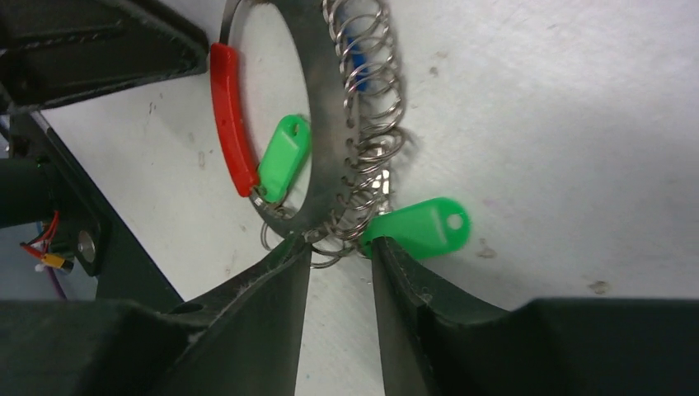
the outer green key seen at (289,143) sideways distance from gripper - 2.5 centimetres left
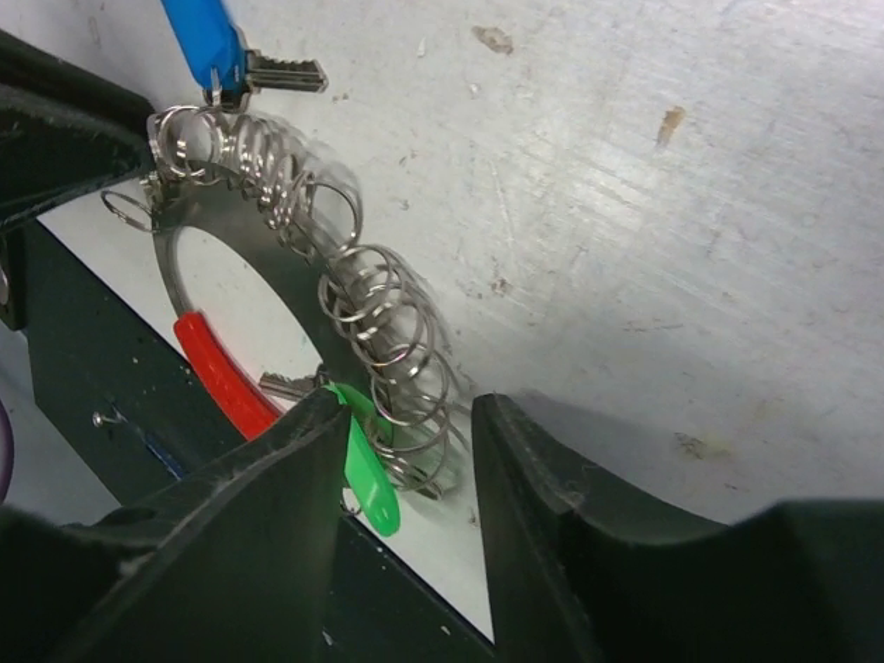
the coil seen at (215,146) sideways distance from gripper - 6.3 centimetres left
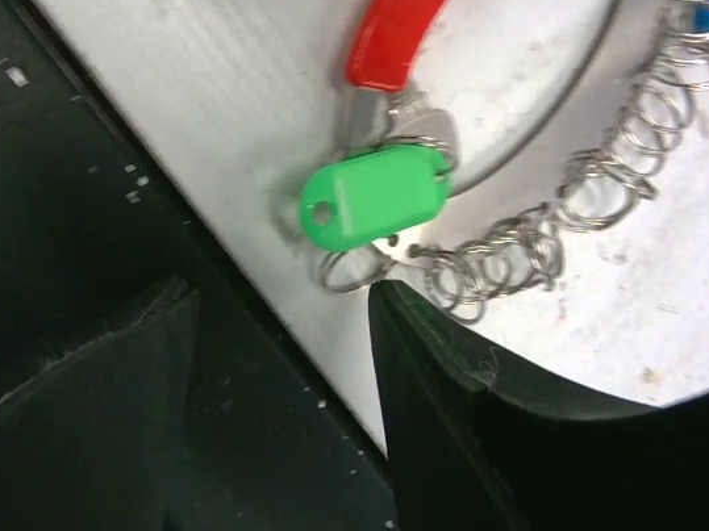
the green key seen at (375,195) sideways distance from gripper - 2.4 centimetres right
